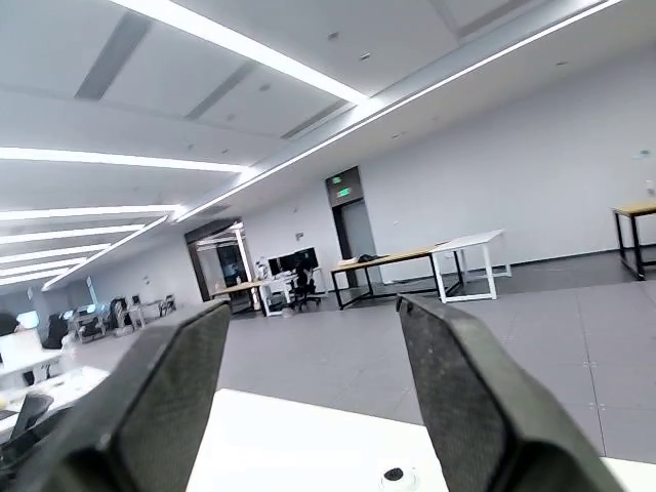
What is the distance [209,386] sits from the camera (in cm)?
8.1

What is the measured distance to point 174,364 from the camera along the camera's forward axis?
0.213ft

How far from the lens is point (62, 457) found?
0.05 metres

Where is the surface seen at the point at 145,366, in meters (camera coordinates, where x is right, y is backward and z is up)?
(-0.035, -0.060, -0.018)

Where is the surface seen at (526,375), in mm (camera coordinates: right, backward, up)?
(38, -59, -20)

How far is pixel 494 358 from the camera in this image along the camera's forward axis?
0.06 m

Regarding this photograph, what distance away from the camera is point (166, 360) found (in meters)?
0.06

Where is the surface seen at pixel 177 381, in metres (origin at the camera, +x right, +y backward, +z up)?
(-0.031, -0.066, -0.023)

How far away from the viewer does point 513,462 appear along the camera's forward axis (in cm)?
5.0

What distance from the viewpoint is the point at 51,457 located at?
0.05 metres

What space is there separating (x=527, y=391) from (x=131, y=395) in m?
0.07

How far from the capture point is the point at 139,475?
54mm

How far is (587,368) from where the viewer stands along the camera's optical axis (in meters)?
1.53
